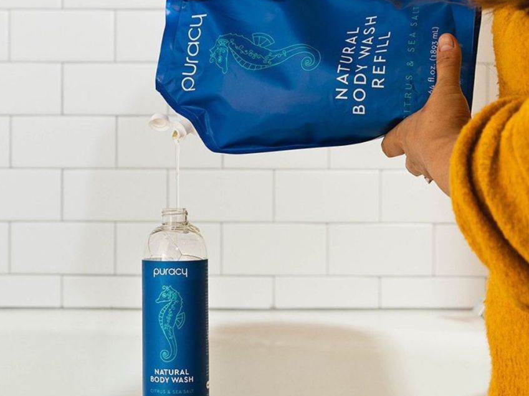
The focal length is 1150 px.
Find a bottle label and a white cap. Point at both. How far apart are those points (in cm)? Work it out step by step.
Bottle label: pixel (175, 333), depth ≈ 102.7 cm
White cap: pixel (172, 124), depth ≈ 106.1 cm
Gap in the image plane ≈ 18.8 cm
Depth gap = 106.1 − 102.7 = 3.4 cm
Straight-line distance = √(gap in the image plane² + depth gap²) = √(18.8² + 3.4²) = 19.1 cm
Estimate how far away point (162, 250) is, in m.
1.23
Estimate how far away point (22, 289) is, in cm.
155.4
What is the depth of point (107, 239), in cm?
154.7
